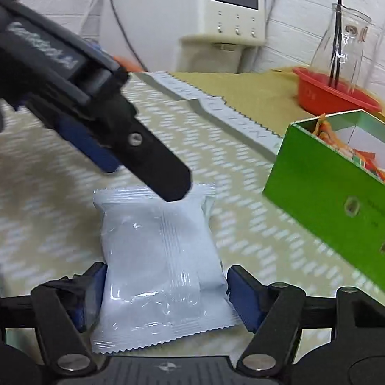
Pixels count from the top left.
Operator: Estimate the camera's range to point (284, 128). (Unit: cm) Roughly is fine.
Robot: Somewhere near 42 centimetres.
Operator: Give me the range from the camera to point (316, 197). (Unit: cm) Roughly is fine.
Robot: 23 centimetres, roughly.
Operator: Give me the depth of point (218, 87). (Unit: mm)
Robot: Depth: 511 millimetres.
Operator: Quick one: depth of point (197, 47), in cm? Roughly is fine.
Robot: About 66 centimetres from the camera.
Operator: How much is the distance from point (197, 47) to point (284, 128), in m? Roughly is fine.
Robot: I'd say 0.35 metres.
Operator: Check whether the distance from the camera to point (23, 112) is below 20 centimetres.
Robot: No.
